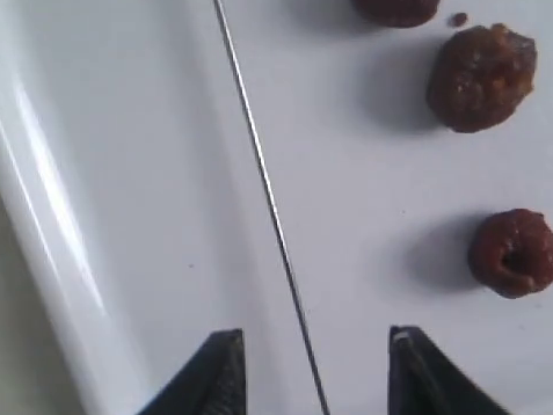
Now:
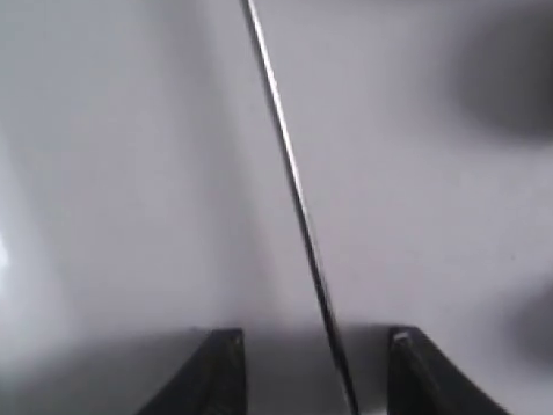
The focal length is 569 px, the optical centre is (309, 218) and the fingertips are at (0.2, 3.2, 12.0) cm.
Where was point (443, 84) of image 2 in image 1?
[351, 99]
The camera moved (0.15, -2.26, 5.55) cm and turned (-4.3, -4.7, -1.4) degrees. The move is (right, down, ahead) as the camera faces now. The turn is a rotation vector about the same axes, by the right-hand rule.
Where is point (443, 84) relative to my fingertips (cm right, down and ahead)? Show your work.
Match in image 1: (351, 99)
Lens distortion: small
With the camera's turn undone = (351, 99) rotated by (4.3, 4.7, 1.4) degrees = (403, 54)
Shift in x = 403 - 443 = -40 px
Pixels from centre = 403 - 309 = 94 px
Depth = (focal length * move right - pixels from centre * move ahead) / shift = (569 * 0.15 - 94 * 5.55) / (-40) = (85.35 - 521.7) / (-40) = -436.35 / (-40) = 10.9 cm
Right of the camera = (x - centre x) * depth / focal length = (443 - 309) * 10.9 / 569 = 2.6 cm
Down from the camera = (y - centre y) * depth / focal length = (84 - 218) * 10.9 / 569 = -2.6 cm
Offset = (right, down, depth) - fingertips = (2.6, -2.6, 10.9) - (0.2, 3.2, 12.0) = (2.4, -5.8, -1.1) cm
Is that point where the fingertips would close? no
